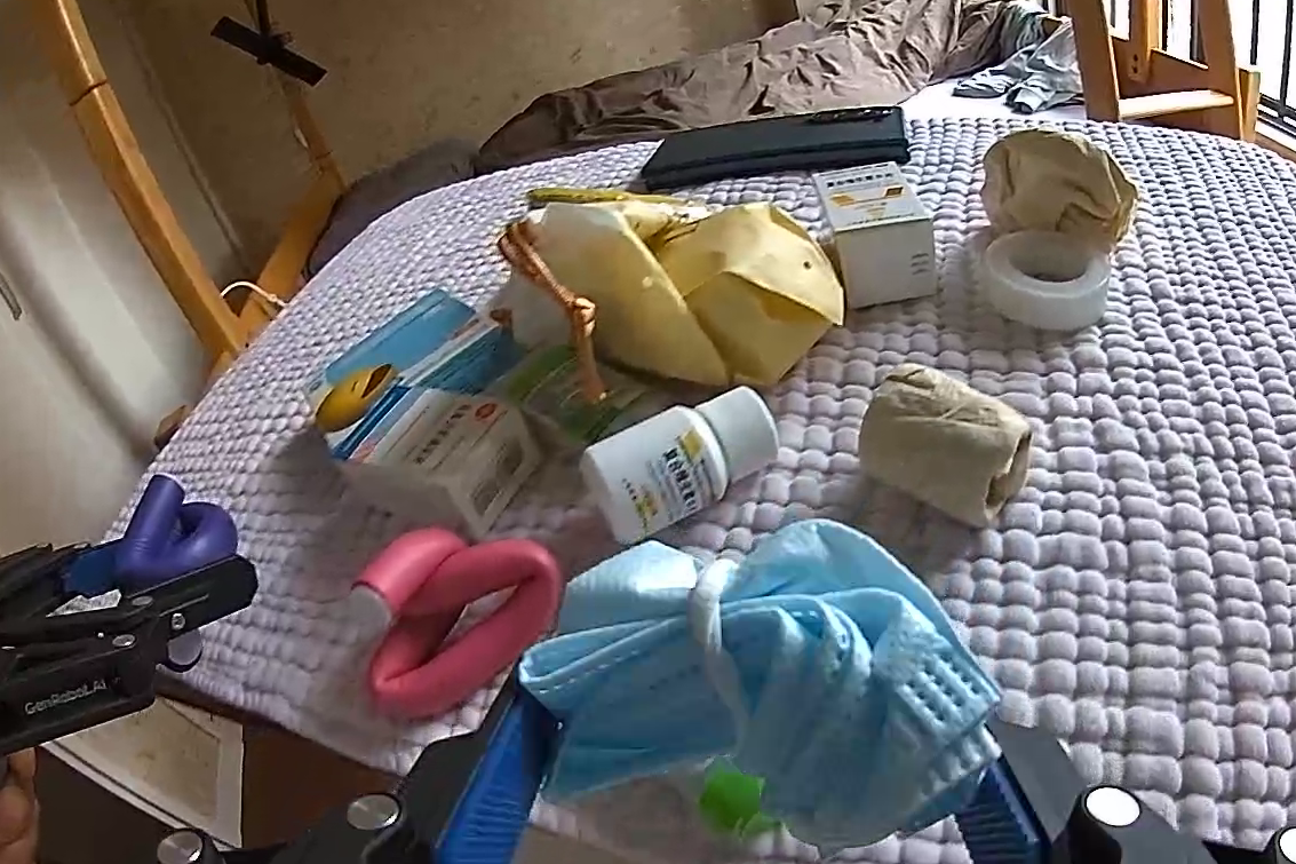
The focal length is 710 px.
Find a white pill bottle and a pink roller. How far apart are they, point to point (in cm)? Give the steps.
White pill bottle: pixel (675, 465), depth ≈ 19.3 cm
Pink roller: pixel (458, 613), depth ≈ 19.3 cm
Offset in the image plane ≈ 7.8 cm
Depth offset = 19.3 - 19.3 = 0.0 cm
Distance = √(offset in the image plane² + depth offset²) = √(7.8² + 0.0²) = 7.8 cm
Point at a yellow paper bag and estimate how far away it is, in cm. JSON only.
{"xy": [709, 282], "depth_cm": 21.2}
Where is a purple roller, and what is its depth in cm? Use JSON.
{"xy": [172, 528], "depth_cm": 19.6}
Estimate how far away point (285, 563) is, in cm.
24.2
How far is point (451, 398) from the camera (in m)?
0.235
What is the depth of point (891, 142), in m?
0.349
